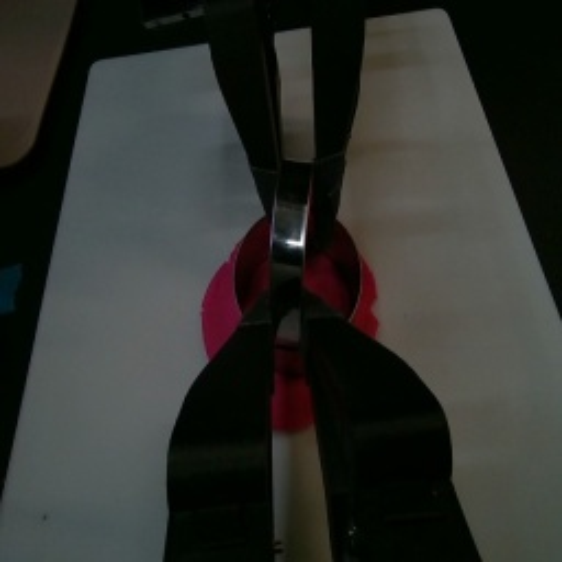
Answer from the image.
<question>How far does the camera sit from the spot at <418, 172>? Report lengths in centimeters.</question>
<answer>18.3</answer>
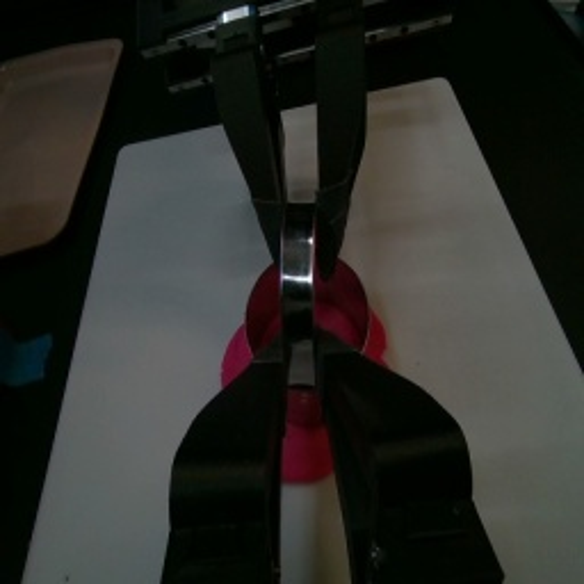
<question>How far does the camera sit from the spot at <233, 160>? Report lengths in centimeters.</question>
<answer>24.7</answer>
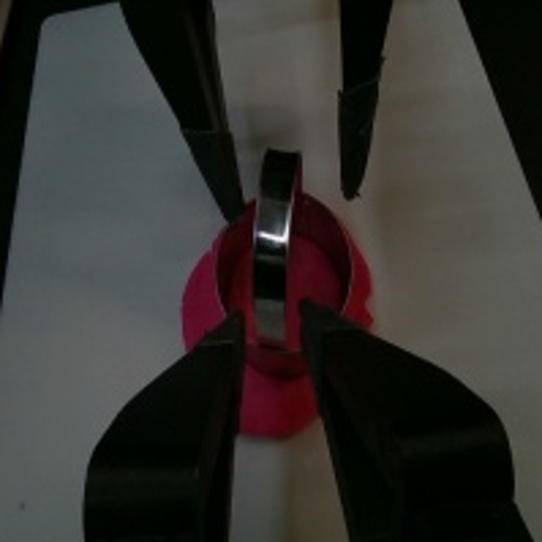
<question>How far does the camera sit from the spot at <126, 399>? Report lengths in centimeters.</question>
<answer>18.2</answer>
